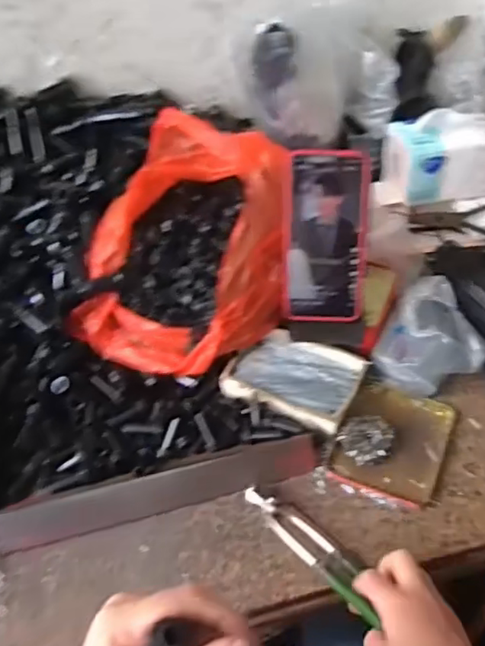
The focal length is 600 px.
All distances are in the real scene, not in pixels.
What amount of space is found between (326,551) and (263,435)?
12.4cm

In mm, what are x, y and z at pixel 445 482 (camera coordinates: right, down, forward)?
(195, 153, 551)

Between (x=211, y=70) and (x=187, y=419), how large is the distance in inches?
20.88

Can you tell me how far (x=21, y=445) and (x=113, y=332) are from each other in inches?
5.36

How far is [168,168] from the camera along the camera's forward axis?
2.237 feet

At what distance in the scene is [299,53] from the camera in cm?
75.0

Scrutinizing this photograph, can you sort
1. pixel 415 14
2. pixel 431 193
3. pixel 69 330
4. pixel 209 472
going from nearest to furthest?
pixel 209 472
pixel 69 330
pixel 431 193
pixel 415 14

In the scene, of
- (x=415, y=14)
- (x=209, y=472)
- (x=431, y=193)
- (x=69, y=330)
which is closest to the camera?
(x=209, y=472)

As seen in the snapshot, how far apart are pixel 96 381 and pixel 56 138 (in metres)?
0.357

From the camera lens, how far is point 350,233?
58.6cm

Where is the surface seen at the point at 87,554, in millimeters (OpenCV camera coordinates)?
(-136, 206, 536)

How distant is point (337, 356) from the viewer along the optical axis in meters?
0.613

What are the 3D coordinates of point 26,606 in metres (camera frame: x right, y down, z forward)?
(-0.179, 0.237, 0.508)

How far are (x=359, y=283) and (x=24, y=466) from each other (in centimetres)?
36.3

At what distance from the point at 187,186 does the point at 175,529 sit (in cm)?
37.8

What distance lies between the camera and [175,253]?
65.9cm

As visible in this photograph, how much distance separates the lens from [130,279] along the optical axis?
62.2cm

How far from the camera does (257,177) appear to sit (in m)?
0.614

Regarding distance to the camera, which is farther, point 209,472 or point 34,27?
point 34,27

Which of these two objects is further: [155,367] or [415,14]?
[415,14]

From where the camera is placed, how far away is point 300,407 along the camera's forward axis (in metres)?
0.582

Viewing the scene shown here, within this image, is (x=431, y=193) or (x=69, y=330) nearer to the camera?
(x=69, y=330)

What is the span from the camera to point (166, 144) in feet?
2.277
